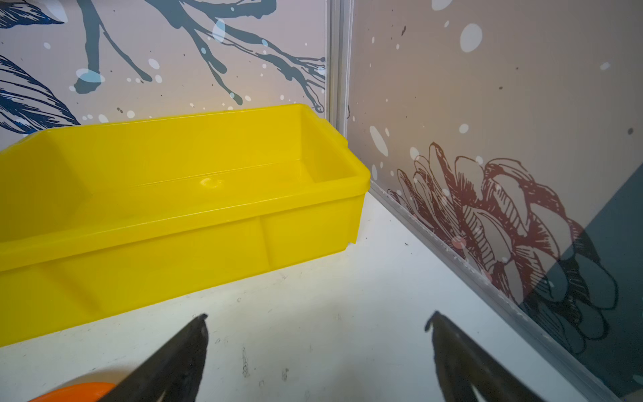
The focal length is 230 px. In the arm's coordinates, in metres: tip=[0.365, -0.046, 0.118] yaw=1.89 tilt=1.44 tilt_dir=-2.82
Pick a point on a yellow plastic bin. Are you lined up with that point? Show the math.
Yellow plastic bin: at (191, 182)
Spot straight below the gripper: below the picture
Offset right in the picture ≈ -0.206 m
Offset up in the picture ≈ 0.269 m
Picture right, in the arm's axes = (cos(yaw), sin(yaw)) = (cos(1.89), sin(1.89)) = (-0.314, 0.949)
Picture up, in the arm's axes = (-sin(yaw), cos(yaw)) = (-0.949, -0.314)
Move = offset right · picture right + offset up · picture up = -0.206 · (-0.314, 0.949) + 0.269 · (-0.949, -0.314) = (-0.191, -0.280) m
Target = tip + move = (0.365, -0.046) + (-0.191, -0.280) = (0.174, -0.326) m
Distance to move = √((-0.191)² + (-0.280)²) = 0.339 m
Lined up (within 0.02 m)? 0.339 ≥ 0.02, so no
